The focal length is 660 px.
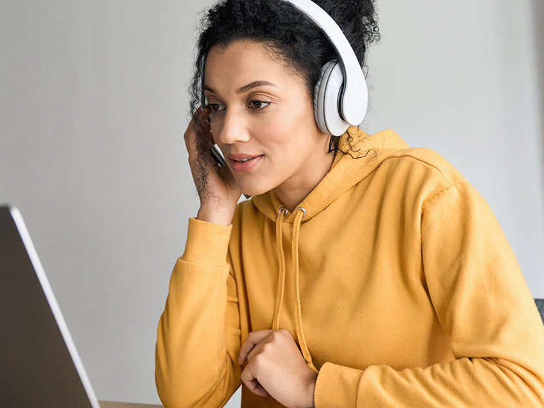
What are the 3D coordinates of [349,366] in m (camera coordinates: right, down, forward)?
(0.13, 0.28, 1.13)

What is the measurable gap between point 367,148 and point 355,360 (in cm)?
38

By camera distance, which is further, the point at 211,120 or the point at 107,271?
the point at 107,271

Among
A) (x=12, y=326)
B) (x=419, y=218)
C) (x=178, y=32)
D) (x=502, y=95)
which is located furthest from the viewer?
(x=178, y=32)

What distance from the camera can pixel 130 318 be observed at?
2484 mm

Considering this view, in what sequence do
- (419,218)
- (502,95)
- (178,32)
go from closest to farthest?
(419,218)
(502,95)
(178,32)

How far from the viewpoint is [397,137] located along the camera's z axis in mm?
1290

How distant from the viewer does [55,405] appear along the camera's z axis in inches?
26.0

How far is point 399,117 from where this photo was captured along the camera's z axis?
79.9 inches

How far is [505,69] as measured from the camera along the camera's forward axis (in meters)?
1.88

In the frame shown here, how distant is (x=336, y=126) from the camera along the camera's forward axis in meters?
1.13

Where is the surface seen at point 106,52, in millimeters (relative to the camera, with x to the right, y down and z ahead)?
(-661, -606, 2591)

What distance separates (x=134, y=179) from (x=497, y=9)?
1390 mm

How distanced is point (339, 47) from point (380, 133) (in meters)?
0.23

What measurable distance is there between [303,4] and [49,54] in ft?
6.29

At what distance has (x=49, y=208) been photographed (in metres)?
2.71

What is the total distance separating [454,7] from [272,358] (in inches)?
52.1

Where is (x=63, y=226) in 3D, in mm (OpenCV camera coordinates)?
(-856, 93, 2665)

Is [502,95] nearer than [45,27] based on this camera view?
Yes

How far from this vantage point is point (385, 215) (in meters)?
1.12

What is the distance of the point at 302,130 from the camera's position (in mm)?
1150

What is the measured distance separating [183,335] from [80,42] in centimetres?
183
